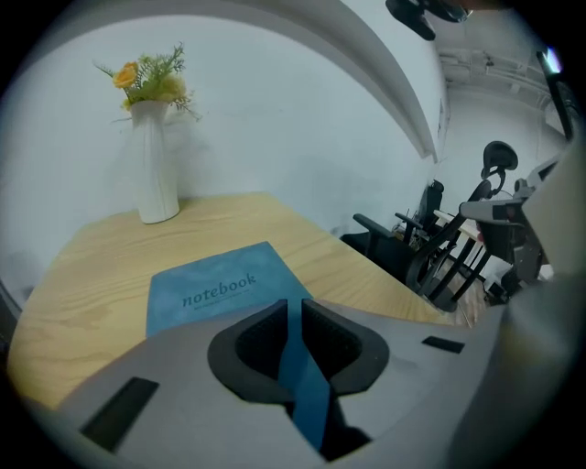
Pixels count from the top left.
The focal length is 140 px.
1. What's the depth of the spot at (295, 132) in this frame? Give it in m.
about 0.434 m
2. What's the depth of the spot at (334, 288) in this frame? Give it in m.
about 0.158 m
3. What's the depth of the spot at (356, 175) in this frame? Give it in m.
about 0.722 m
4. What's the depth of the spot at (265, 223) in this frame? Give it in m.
about 0.278 m
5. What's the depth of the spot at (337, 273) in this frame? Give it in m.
about 0.181 m
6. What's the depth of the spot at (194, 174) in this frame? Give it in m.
about 0.333 m
